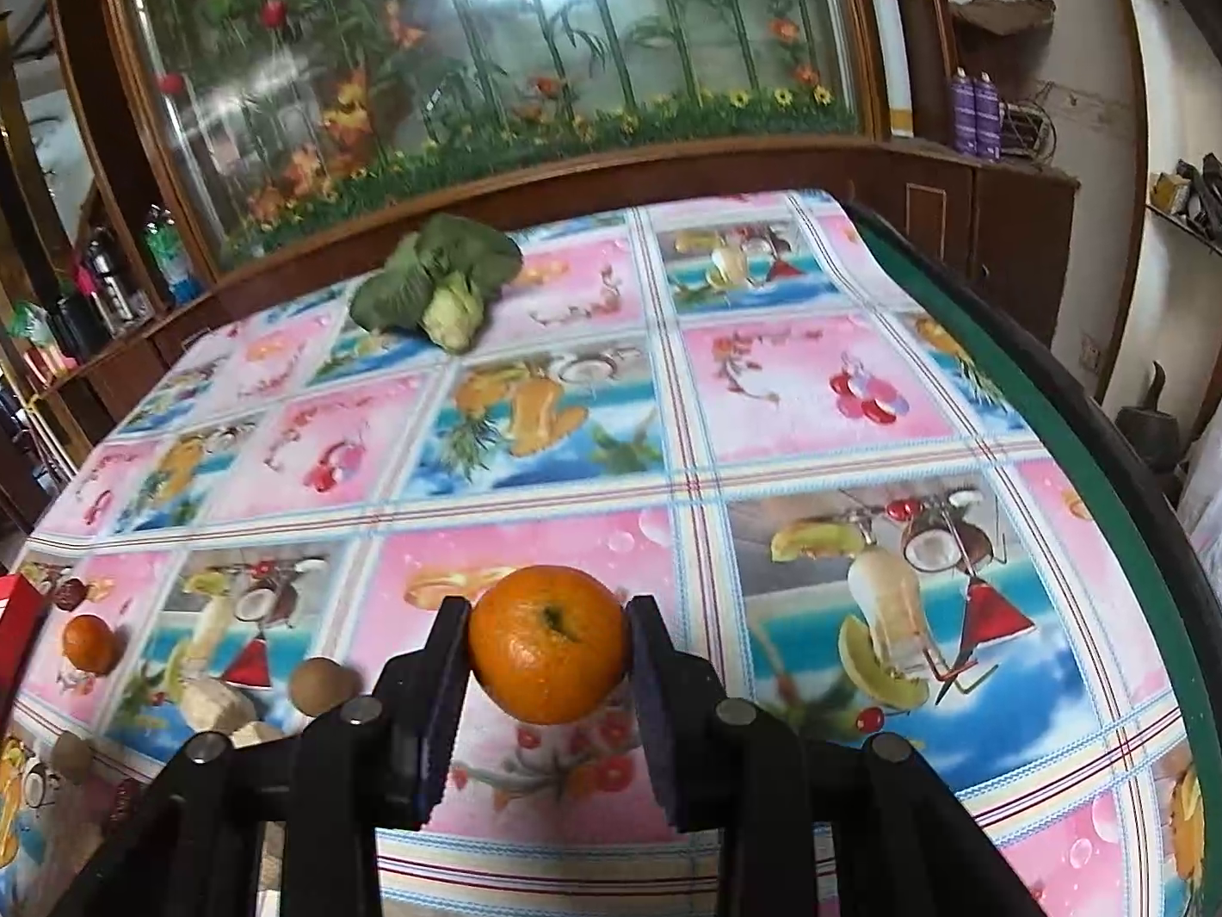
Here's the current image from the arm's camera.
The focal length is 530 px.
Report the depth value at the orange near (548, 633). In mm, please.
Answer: About 102 millimetres
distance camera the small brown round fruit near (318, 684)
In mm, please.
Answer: About 161 millimetres
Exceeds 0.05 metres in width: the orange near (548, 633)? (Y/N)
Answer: N
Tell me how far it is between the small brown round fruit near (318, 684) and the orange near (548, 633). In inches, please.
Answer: About 4.2 inches
